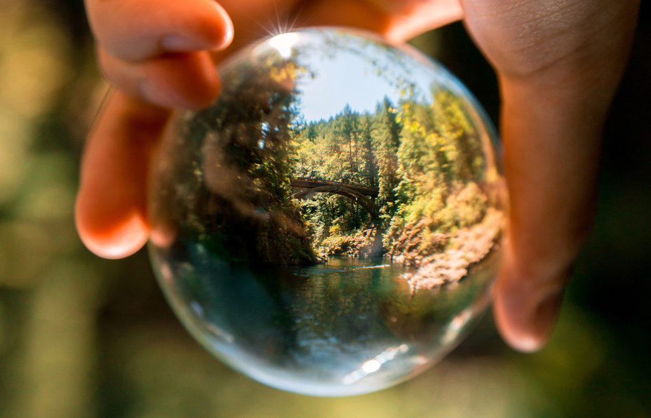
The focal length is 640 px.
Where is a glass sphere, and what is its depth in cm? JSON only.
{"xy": [328, 212], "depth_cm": 13.4}
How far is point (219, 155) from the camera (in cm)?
14.0
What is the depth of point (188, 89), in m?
0.149
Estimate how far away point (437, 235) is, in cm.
13.9
